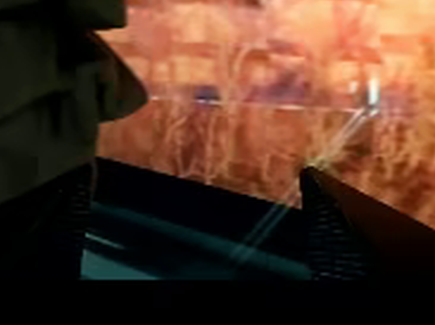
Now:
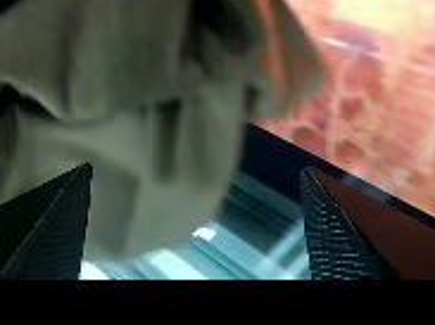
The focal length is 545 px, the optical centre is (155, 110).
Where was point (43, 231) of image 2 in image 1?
on the gripper
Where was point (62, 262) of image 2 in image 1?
moved
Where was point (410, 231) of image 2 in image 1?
on the gripper
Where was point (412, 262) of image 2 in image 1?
on the gripper
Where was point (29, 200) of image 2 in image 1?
on the gripper
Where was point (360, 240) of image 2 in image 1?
on the gripper
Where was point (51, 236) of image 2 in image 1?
on the gripper
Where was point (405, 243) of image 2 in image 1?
on the gripper
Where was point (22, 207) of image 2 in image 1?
on the gripper
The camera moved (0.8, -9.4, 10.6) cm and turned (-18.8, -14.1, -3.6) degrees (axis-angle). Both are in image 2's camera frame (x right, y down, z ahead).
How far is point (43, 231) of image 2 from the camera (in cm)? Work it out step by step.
In image 1: it moves with the camera, so can't triangulate
Estimated depth ≈ 14.1 cm
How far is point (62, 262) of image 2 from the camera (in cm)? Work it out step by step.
In image 1: it moved, so can't triangulate
Estimated depth ≈ 14.8 cm
